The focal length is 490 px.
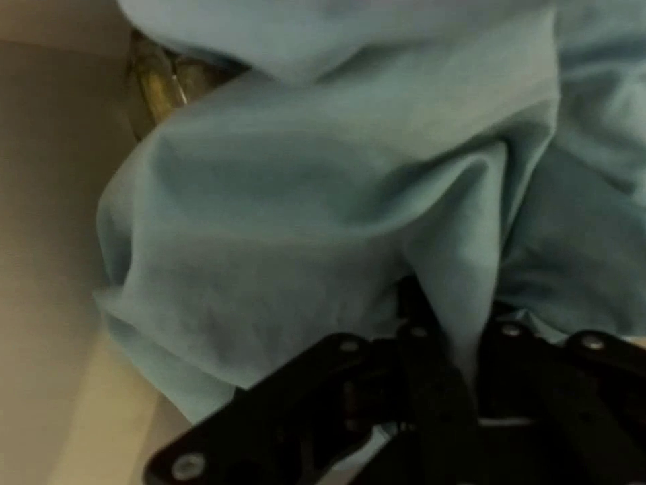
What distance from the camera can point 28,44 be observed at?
168mm

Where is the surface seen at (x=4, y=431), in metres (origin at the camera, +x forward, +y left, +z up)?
(0.155, 0.096, -0.057)

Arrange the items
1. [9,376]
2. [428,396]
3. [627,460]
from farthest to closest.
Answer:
[9,376] → [428,396] → [627,460]

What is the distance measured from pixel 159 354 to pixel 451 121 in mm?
125

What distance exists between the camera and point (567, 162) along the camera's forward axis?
0.149 metres

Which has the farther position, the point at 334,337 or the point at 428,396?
the point at 334,337

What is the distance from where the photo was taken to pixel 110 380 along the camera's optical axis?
0.178m

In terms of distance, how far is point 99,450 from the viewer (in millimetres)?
175

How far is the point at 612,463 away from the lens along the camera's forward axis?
72 mm

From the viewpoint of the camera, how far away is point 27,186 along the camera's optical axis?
0.165 m

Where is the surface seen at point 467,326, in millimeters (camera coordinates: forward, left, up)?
(127, -38, -22)

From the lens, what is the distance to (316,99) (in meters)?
0.118

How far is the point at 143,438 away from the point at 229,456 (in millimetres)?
117

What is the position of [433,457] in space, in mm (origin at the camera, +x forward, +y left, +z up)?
(75, -17, -33)

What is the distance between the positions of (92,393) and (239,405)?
0.101m

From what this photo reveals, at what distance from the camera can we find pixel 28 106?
0.167 metres

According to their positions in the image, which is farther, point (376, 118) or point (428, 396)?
point (376, 118)

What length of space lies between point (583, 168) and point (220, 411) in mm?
126

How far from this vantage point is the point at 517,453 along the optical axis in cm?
8.5

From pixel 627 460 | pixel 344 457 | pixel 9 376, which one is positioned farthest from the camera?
pixel 9 376

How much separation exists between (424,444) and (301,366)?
0.039 meters

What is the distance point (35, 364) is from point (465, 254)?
138 millimetres

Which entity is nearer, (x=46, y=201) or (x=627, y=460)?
(x=627, y=460)
